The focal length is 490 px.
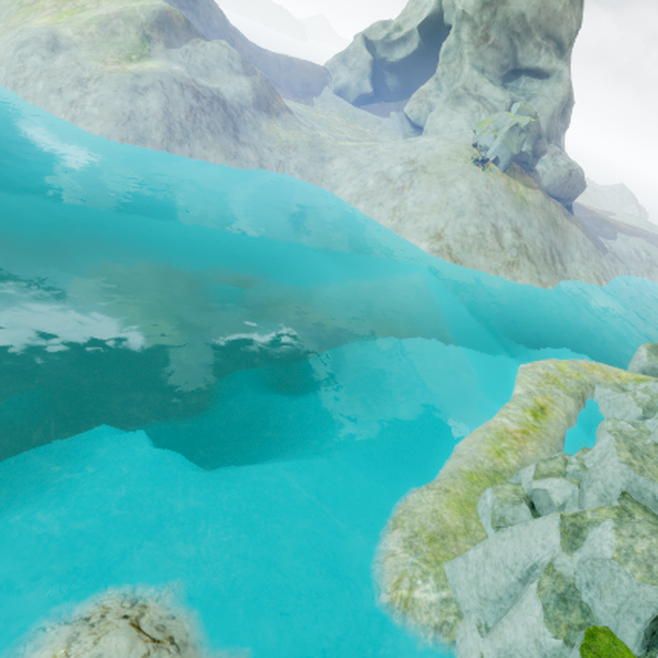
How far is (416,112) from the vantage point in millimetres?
52870

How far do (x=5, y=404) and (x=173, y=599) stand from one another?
12.2m

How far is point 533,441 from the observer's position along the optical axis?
1958 cm

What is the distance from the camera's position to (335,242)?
128 ft

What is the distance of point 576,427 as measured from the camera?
2267 centimetres

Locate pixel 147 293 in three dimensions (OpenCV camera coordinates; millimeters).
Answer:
(-10982, -2186, 31056)

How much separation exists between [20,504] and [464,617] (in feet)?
38.3

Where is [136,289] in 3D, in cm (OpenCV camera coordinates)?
(-1159, -236, 3098)

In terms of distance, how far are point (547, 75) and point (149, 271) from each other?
44.0 m

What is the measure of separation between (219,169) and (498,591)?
34.6m

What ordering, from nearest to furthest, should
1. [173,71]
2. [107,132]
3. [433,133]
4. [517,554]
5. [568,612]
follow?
[568,612]
[517,554]
[107,132]
[173,71]
[433,133]

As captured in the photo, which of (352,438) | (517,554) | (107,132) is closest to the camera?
(517,554)

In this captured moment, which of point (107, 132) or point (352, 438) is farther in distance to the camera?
point (107, 132)

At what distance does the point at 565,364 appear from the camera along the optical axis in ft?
88.6

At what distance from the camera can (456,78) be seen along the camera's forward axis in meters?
50.0

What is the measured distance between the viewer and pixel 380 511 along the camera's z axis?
49.3 ft

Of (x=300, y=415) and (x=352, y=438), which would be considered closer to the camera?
(x=352, y=438)

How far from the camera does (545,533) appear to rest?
10.7 m

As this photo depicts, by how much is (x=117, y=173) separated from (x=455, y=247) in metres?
24.6

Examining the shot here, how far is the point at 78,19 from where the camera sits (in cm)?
4170

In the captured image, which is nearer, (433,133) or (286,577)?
(286,577)

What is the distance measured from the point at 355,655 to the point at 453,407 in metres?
12.4

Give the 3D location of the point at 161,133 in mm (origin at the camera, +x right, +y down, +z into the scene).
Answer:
(-11963, -14118, 36655)
